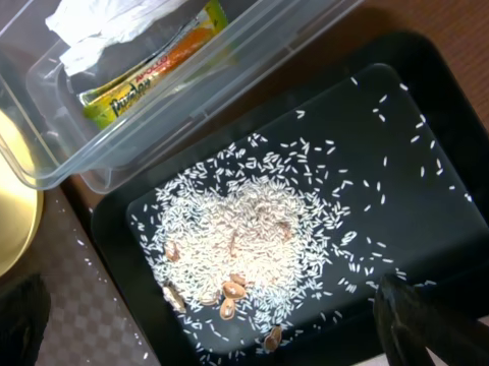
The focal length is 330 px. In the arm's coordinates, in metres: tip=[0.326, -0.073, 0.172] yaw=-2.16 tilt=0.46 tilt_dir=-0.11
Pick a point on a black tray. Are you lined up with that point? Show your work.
Black tray: at (479, 267)
Spot straight below the gripper: (257, 220)
Error right in the picture ≈ 0.157 m
Error up in the picture ≈ -0.030 m
Picture right, in the arm's axes = (cos(yaw), sin(yaw)) = (cos(-2.16), sin(-2.16)) = (-0.556, -0.831)
Picture up, in the arm's axes = (-sin(yaw), cos(yaw)) = (0.831, -0.556)
Move = error right × picture right + error up × picture up = 0.157 × (-0.556, -0.831) + (-0.030) × (0.831, -0.556) = (-0.112, -0.114) m
Goal = tip + move = (0.326, -0.073) + (-0.112, -0.114) = (0.214, -0.187) m
Distance to move = √((-0.112)² + (-0.114)²) = 0.160 m
Lined up (within 0.02 m)? 0.160 ≥ 0.02, so no
